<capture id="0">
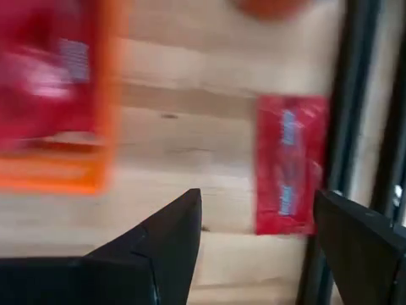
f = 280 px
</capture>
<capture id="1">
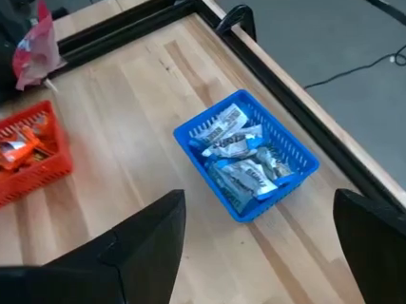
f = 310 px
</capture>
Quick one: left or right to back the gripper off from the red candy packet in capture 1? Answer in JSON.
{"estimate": "right"}
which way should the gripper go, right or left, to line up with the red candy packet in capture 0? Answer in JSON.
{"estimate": "right"}
